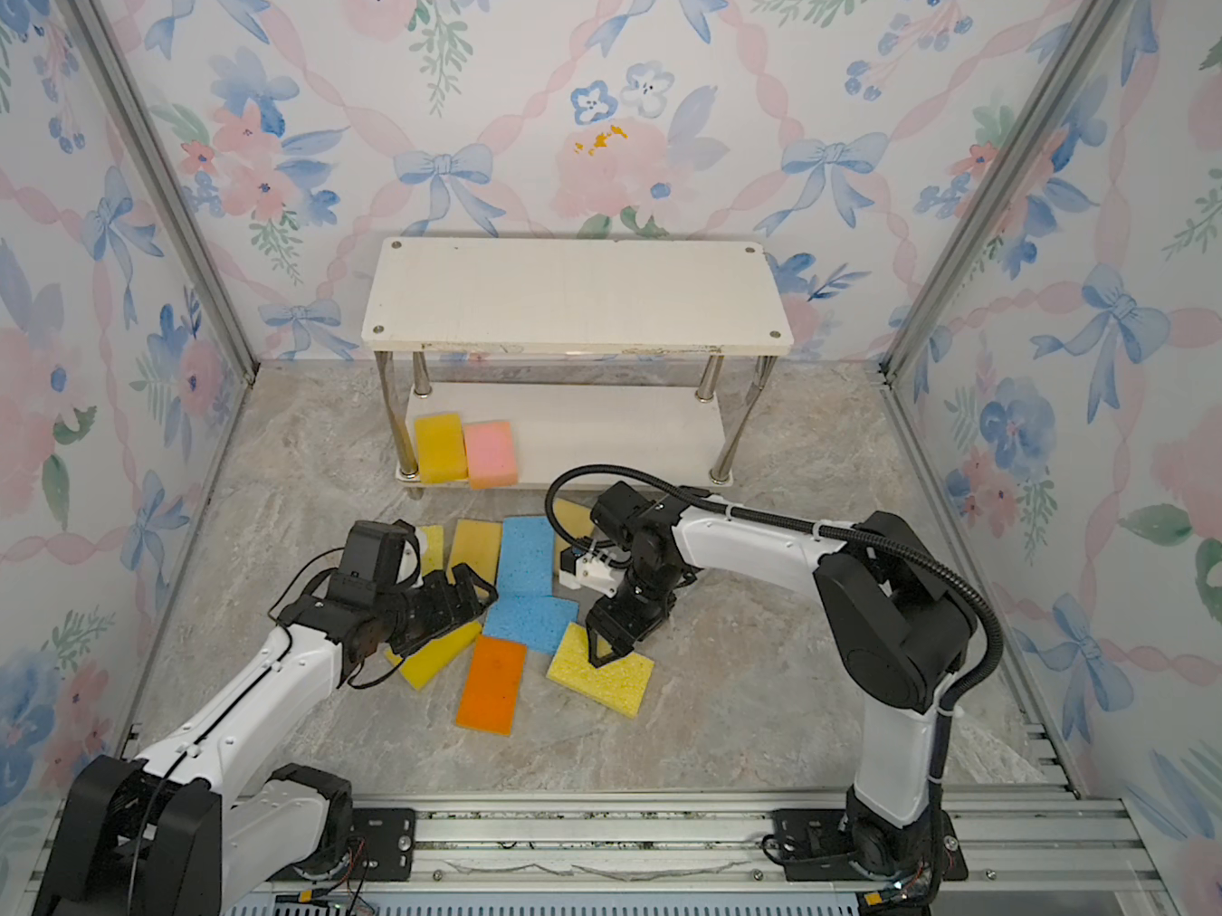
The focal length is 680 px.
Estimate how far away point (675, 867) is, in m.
0.748
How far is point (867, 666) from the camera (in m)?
0.526
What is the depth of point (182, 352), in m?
1.064
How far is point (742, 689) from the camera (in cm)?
87.4
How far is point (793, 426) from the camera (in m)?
1.150
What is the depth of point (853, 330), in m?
1.215
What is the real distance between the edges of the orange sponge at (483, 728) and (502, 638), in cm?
11.4
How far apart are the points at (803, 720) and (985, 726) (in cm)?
22.6
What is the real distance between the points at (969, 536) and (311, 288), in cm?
114.3
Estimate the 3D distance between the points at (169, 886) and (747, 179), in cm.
102.8
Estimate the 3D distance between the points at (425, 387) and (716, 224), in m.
0.526
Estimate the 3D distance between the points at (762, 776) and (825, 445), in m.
0.547
